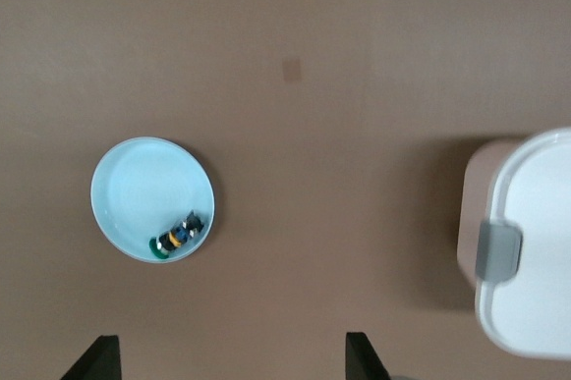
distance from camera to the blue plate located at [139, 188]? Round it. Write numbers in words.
fifty-six centimetres

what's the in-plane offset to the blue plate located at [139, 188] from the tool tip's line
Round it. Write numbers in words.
seventeen centimetres left and four centimetres up

